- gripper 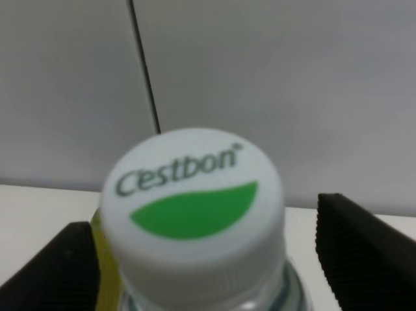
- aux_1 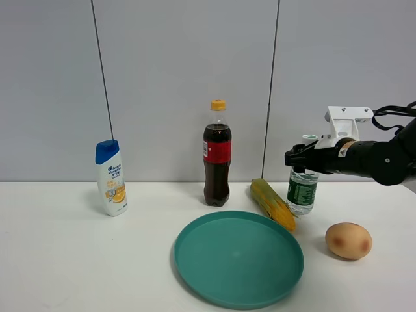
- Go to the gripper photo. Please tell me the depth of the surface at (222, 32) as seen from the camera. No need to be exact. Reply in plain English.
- That's 21 centimetres.
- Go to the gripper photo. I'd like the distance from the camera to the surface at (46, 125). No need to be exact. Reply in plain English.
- Maybe 29 centimetres.
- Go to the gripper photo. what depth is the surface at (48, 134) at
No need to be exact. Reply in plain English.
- About 30 centimetres.
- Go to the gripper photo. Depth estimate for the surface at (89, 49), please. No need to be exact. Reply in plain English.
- Roughly 24 centimetres.
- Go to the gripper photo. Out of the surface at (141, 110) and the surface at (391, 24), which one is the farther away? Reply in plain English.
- I'd go with the surface at (141, 110).
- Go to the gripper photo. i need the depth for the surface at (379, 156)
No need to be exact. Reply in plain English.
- Around 26 centimetres.
